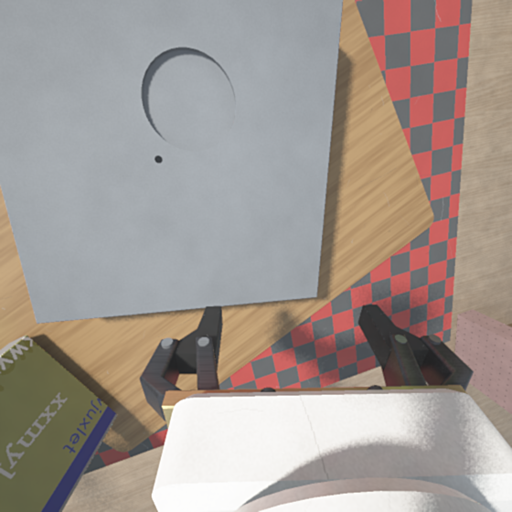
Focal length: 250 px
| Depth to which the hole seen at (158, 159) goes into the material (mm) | 4 |
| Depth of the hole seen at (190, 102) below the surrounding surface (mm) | 3 |
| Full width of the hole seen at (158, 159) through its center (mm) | 4 |
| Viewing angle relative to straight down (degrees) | 21 |
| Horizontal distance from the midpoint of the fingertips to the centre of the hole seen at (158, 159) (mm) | 102 |
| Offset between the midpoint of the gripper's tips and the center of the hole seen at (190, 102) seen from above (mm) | 117 |
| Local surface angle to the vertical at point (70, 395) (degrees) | 21 |
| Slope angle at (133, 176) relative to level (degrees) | 0 |
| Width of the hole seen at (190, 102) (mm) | 49 |
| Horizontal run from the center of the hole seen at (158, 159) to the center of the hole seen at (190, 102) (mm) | 35 |
